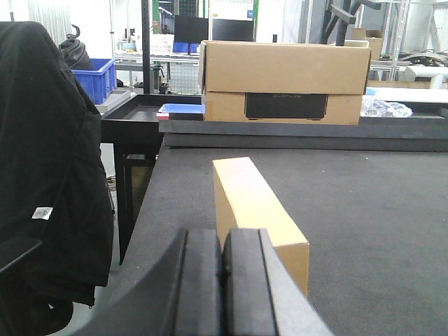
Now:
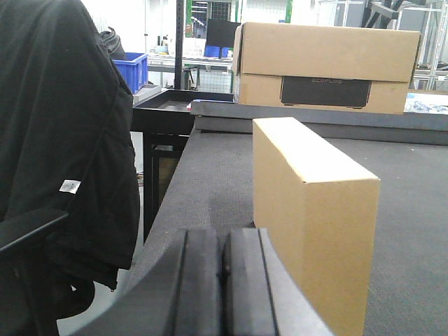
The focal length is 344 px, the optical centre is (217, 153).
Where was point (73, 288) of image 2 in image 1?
[51, 307]
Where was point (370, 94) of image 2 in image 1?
[327, 107]
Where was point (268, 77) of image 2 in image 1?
[232, 94]
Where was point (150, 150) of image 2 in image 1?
[121, 159]
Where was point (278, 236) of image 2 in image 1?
hidden
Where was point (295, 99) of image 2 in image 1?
[259, 114]
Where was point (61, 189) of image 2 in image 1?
[33, 216]
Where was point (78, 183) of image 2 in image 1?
[50, 209]
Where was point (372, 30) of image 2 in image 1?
[327, 47]
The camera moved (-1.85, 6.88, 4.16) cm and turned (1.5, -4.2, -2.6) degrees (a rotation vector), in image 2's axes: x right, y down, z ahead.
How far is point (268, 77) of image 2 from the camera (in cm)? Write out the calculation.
Match in image 1: (232, 94)
Lens distortion: small
With the camera's turn undone = (232, 94) rotated by (-1.5, 4.2, 2.6) degrees = (260, 104)
Shift in y = 104 - 77 = 27 px
Pixels from centre = 104 - 153 = -49 px
Depth = (focal length * move down - pixels from centre * move ahead) / shift = (344 * 6.88 - (-49) * 4.16) / 27 = (2366.72 - (-203.84)) / 27 = 2570.56 / 27 = 95.2 cm
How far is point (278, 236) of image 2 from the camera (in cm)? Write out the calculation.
Match in image 1: hidden, so can't triangulate
Depth ≈ 32.3 cm
